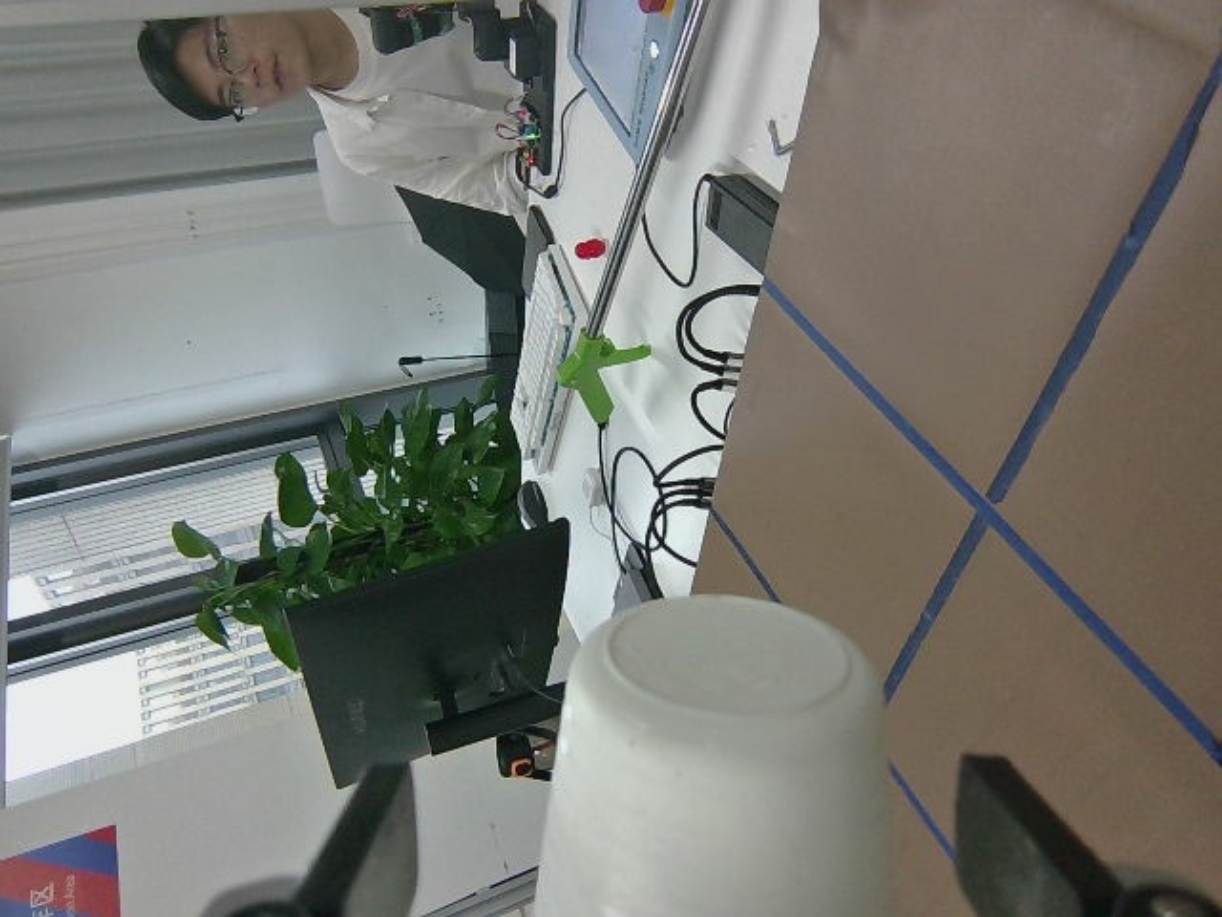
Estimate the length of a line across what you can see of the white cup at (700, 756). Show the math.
True size ≈ 5.6 cm
Edge pixels: (558, 756), (884, 756)
Size in the image = 884 − 558 = 326 px
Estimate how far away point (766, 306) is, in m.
0.64
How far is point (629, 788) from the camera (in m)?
0.14
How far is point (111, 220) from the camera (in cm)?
315.8
